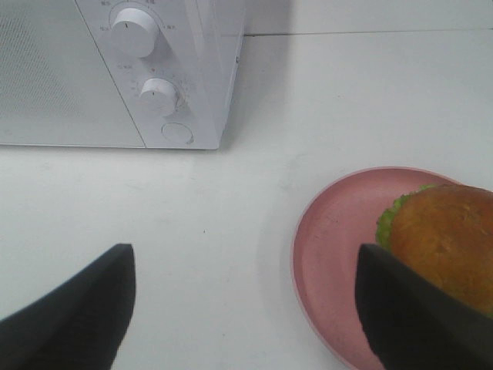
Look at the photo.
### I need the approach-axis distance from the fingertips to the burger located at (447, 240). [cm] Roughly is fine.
14 cm

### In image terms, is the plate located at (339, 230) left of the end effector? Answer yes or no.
no

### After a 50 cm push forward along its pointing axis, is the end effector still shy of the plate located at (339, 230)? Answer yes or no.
no

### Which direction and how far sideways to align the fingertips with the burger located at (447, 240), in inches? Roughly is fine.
right: 6 in

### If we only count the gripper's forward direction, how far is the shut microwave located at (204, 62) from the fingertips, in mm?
288 mm

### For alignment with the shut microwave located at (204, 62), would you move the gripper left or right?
left

